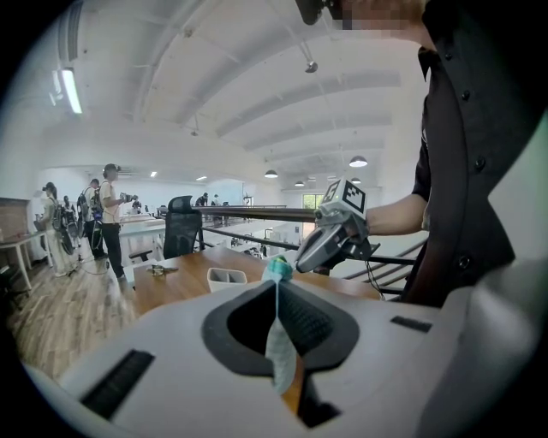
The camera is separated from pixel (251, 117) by three hundred thirteen centimetres.
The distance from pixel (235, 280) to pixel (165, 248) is one hundred fourteen centimetres.
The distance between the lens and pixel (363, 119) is two hundred seventy-six centimetres.
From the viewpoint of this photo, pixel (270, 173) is four hundred sixty-five centimetres away.
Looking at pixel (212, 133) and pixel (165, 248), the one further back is pixel (212, 133).
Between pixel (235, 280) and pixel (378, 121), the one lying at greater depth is pixel (378, 121).
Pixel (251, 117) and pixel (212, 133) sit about one hundred fifty-seven centimetres from each other.
